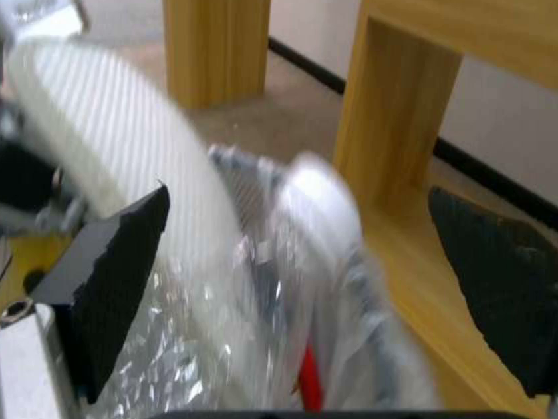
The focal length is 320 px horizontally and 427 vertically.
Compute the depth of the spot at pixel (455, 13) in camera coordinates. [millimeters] 359
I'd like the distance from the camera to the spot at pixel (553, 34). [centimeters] 30.1
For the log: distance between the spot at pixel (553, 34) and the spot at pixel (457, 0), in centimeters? 9.4
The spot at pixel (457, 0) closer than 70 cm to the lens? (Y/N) Y
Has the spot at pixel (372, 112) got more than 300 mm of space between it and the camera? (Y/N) Y
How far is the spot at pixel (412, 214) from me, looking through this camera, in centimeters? 67.3
